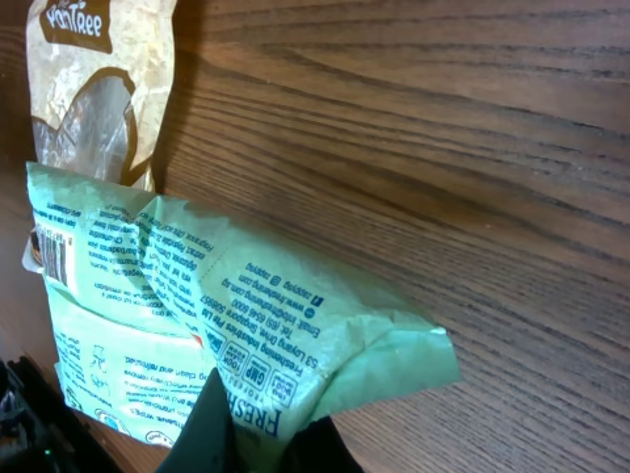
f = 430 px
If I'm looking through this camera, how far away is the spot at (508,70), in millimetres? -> 133 millimetres
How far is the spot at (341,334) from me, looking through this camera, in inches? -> 2.8 inches
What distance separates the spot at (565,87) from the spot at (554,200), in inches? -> 1.3 inches
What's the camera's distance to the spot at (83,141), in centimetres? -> 23.9 centimetres
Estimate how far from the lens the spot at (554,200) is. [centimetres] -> 13.3 centimetres
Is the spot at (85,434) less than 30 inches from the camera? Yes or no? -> yes
